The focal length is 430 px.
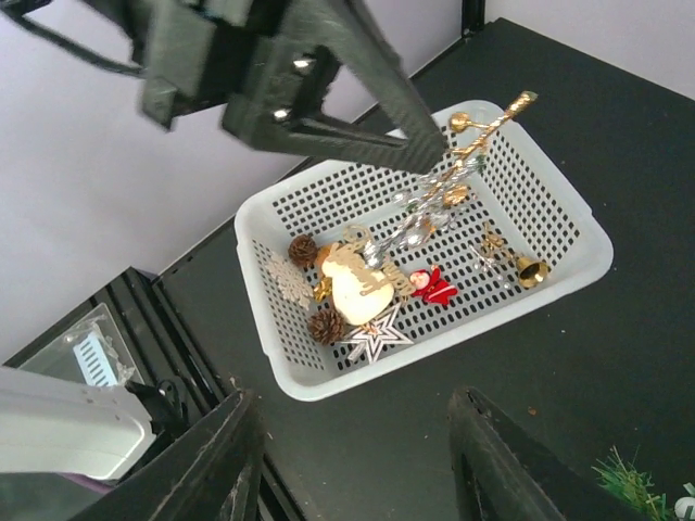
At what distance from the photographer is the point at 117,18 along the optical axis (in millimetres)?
171

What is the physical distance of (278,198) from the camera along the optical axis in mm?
529

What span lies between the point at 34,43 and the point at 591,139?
66.1 centimetres

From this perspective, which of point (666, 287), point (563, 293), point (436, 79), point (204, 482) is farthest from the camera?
point (436, 79)

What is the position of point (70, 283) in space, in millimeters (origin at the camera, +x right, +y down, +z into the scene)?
(-395, 32, 609)

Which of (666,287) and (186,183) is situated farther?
(186,183)

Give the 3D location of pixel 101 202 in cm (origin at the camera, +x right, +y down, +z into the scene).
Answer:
(-31.9, -7.9, 55.8)

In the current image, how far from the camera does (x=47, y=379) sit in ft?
1.008

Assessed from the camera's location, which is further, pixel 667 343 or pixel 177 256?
pixel 177 256

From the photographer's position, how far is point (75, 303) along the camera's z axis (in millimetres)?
639

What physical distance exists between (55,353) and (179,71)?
62.7cm

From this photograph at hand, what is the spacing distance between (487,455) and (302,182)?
1.575 ft

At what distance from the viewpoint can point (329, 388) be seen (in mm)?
393

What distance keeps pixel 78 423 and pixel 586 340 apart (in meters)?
0.485

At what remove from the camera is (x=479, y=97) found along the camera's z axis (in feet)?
2.151

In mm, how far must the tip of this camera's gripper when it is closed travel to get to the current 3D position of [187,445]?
40

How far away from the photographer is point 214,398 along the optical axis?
535 mm

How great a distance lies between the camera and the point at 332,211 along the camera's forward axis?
0.565m

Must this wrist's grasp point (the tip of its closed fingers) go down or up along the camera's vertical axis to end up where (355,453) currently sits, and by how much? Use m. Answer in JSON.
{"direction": "down", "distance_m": 0.176}

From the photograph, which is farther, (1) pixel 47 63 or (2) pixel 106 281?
(2) pixel 106 281

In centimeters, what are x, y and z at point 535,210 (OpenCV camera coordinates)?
(21.6, -5.8, 47.4)

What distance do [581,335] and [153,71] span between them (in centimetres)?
48.0

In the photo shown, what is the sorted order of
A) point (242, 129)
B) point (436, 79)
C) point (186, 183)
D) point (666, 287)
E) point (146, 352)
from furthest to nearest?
point (436, 79) → point (186, 183) → point (146, 352) → point (666, 287) → point (242, 129)

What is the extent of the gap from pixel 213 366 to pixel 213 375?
0.037 ft

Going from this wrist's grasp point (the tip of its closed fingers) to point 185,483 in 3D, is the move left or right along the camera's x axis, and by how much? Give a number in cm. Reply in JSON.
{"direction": "left", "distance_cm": 2.4}

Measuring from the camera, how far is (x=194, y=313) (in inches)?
23.52

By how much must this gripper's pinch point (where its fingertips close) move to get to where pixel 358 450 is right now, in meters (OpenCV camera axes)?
(0.014, 0.174, 0.367)
